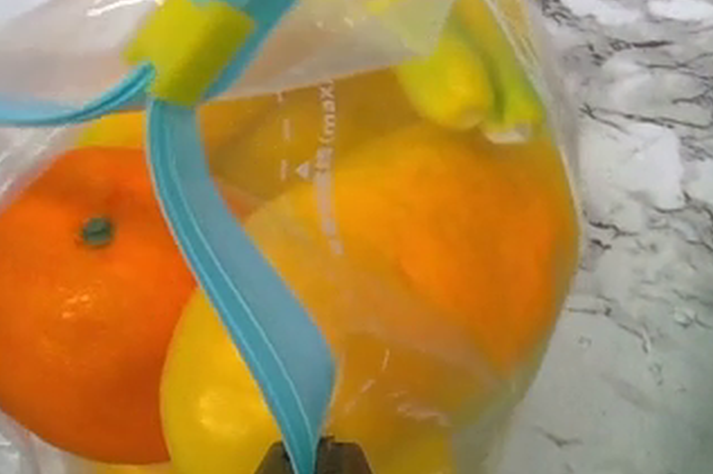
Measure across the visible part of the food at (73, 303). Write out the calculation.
Actual size: about 6.6 cm
Opposite edges: (53, 443), (96, 150)
Size in pixels = sqrt((96 - 53)^2 + (443 - 150)^2) = 296 px
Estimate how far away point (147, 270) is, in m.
0.181
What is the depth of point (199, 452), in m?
0.161
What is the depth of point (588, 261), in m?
0.317
